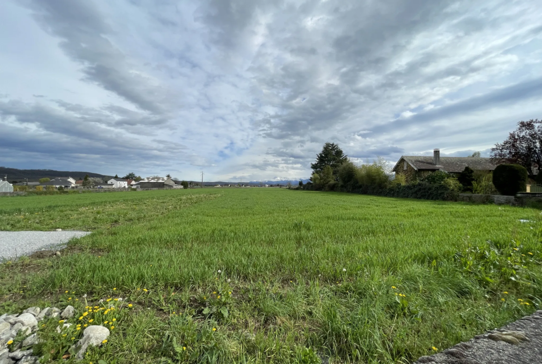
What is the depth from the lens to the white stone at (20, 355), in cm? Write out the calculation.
Edges: (10, 357), (32, 349)
Physical size parallel to the image plane ~ 19.8 cm
Apparent size = sqrt((32 - 10)**2 + (357 - 349)**2) = 23 px
Focal length ~ 220 px
Distance = focal length * physical size / apparent size = 220 * 19.8 / 23 = 189.4 cm
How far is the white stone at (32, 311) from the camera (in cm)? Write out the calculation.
Edges: (23, 310), (38, 314)
Physical size parallel to the image plane ~ 17.5 cm
Apparent size = sqrt((38 - 23)**2 + (314 - 310)**2) = 16 px
Distance = focal length * physical size / apparent size = 220 * 17.5 / 16 = 240.6 cm
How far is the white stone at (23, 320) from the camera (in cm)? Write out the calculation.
Edges: (15, 317), (36, 325)
Physical size parallel to the image plane ~ 22.4 cm
Apparent size = sqrt((36 - 15)**2 + (325 - 317)**2) = 22 px
Distance = focal length * physical size / apparent size = 220 * 22.4 / 22 = 224.0 cm
